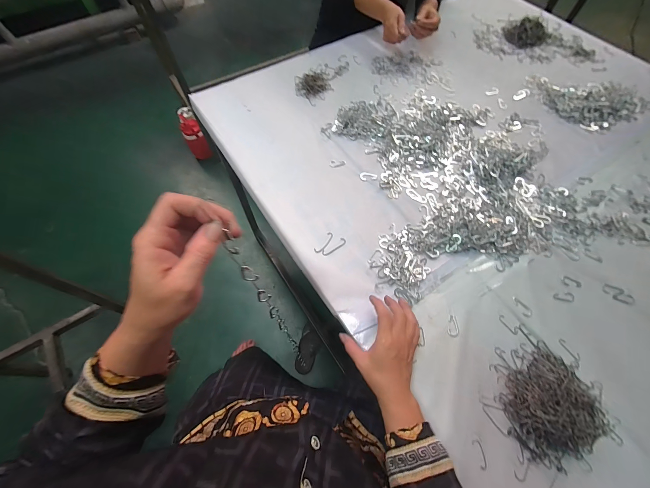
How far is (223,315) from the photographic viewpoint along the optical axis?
3.955 ft

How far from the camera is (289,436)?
32.6 centimetres

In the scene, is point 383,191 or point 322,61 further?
point 322,61

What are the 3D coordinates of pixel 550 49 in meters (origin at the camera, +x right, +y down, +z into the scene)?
(0.721, -0.619, 0.889)

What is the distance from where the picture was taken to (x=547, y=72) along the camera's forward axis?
823mm

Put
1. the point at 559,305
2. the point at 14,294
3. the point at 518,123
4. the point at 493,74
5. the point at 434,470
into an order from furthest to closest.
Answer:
the point at 14,294 > the point at 493,74 > the point at 518,123 > the point at 559,305 > the point at 434,470

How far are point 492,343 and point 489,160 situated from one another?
395mm

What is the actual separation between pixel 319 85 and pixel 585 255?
73.0cm

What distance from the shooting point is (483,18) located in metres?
0.978

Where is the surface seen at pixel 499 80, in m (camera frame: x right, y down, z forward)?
(0.506, -0.475, 0.810)

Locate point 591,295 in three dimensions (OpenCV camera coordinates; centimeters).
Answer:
(48.9, 9.5, 51.1)

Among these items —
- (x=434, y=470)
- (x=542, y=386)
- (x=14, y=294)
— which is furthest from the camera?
(x=14, y=294)

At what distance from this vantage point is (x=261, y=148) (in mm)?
679

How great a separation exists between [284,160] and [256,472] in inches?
22.66

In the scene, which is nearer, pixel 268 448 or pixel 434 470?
pixel 268 448

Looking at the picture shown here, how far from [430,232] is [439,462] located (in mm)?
368

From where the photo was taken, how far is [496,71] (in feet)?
2.719

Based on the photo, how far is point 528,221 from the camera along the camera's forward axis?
0.563m

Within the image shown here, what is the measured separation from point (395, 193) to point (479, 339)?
324 millimetres

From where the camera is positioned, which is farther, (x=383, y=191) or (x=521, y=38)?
(x=521, y=38)

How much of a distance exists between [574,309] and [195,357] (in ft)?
3.899

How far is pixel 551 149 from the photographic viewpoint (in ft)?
2.290

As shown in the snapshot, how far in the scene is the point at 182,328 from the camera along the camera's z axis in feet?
3.499
